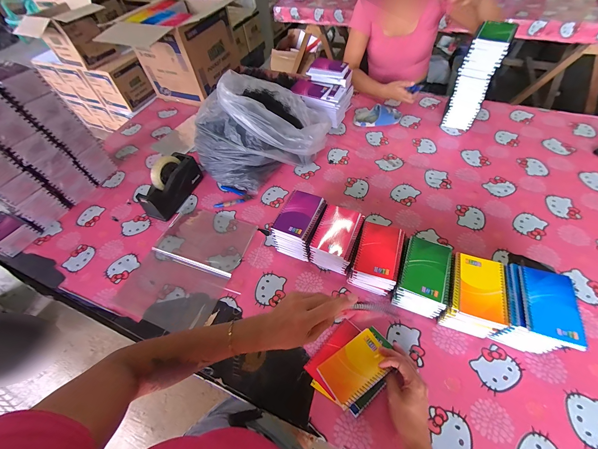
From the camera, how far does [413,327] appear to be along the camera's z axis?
0.554 m

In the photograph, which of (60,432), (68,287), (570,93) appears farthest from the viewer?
(570,93)

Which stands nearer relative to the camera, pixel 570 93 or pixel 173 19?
pixel 173 19

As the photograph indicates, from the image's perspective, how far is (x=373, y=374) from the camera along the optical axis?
0.475 m

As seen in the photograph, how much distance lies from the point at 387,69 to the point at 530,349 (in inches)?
46.74

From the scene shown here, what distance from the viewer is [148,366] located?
1.184ft

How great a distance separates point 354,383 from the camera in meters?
0.473

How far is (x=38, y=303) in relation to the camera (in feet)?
5.363

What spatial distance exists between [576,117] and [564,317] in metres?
0.913

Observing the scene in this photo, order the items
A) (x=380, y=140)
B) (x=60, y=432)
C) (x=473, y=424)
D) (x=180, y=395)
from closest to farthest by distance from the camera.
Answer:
(x=60, y=432), (x=473, y=424), (x=380, y=140), (x=180, y=395)

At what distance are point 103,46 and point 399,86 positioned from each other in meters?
2.353

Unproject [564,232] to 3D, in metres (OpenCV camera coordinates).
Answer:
(0.696, 0.021, 0.665)

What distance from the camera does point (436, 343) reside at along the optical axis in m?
0.536

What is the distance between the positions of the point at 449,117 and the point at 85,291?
126.5 centimetres

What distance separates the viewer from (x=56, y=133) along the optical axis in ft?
2.470

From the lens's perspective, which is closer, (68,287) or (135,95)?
(68,287)

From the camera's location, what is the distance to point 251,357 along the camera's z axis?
547 mm

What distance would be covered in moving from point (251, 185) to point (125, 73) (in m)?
2.171

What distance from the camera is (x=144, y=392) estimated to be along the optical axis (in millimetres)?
368

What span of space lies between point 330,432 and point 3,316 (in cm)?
209.1

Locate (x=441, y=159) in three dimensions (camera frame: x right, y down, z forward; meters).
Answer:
(0.477, -0.218, 0.848)

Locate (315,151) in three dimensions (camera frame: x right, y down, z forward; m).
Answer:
(0.051, -0.228, 0.793)

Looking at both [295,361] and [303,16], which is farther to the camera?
[303,16]
